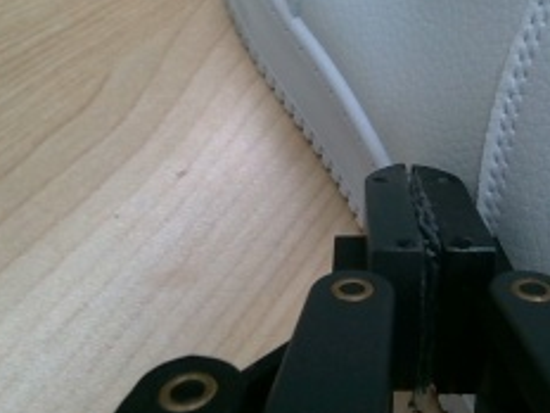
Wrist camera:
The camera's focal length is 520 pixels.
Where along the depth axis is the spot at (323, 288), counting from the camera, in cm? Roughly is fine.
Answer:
8 centimetres
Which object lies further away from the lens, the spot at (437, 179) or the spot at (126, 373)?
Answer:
the spot at (126, 373)
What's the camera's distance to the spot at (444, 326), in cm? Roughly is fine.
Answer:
8 centimetres
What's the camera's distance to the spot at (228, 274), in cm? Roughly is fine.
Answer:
14 centimetres
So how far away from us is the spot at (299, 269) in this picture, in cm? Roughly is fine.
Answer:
14 centimetres
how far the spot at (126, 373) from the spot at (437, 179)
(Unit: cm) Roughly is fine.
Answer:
8 centimetres
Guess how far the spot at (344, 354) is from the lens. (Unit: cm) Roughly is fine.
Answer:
6 centimetres
